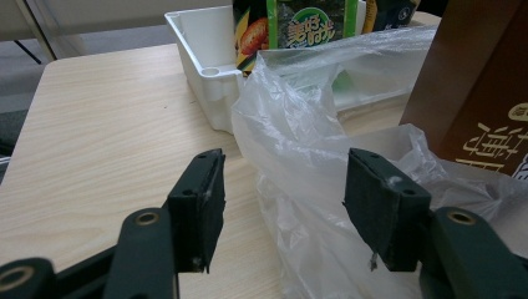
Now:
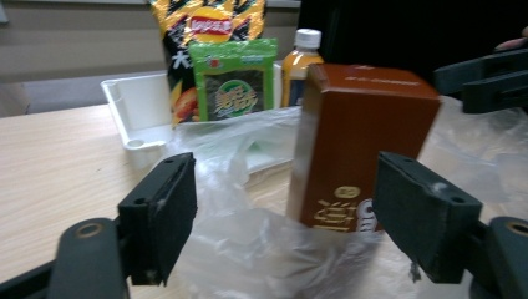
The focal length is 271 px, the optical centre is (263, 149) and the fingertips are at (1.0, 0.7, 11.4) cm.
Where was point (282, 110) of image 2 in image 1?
[385, 32]
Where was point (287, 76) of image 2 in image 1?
[373, 3]
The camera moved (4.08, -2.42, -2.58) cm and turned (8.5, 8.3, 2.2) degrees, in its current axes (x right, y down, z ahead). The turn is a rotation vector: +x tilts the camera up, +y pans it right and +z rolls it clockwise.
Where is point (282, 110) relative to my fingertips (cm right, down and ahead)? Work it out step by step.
Match in image 1: (385, 32)
Lens distortion: small
Corrected for the turn = (385, 32) rotated by (-8.5, -8.3, -2.2) degrees = (332, 78)
Parallax in x = 332 − 282 = 50 px
Pixels from centre = 332 − 263 = 69 px
Depth = (focal length × move right − pixels from centre × move ahead) ÷ parallax = (271 × 4.08 − 69 × (-2.58)) ÷ 50 = (1105.68 − (-178.02)) ÷ 50 = 1283.7 ÷ 50 = 25.7 cm
Right of the camera = (x − centre x) × depth ÷ focal length = (282 − 263) × 25.7 ÷ 271 = 1.8 cm
Down from the camera = (y − centre y) × depth ÷ focal length = (110 − 149) × 25.7 ÷ 271 = -3.7 cm
Offset = (right, down, depth) − fingertips = (1.8, -3.7, 25.7) − (1.0, 0.7, 11.4) = (0.8, -4.4, 14.3) cm
Would the fingertips close on that exact spot? no
